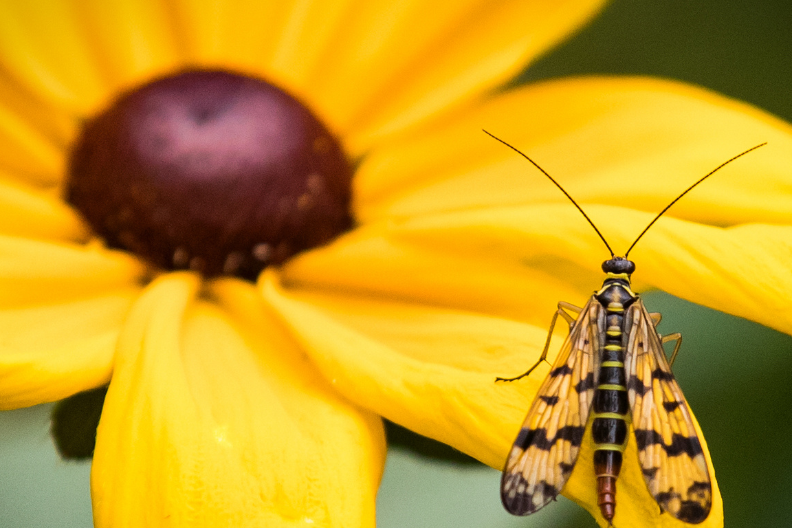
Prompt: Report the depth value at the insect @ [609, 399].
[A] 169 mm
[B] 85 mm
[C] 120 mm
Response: B

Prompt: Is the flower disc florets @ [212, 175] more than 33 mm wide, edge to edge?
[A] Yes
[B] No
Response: B

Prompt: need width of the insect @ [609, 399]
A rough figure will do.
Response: 10 mm.

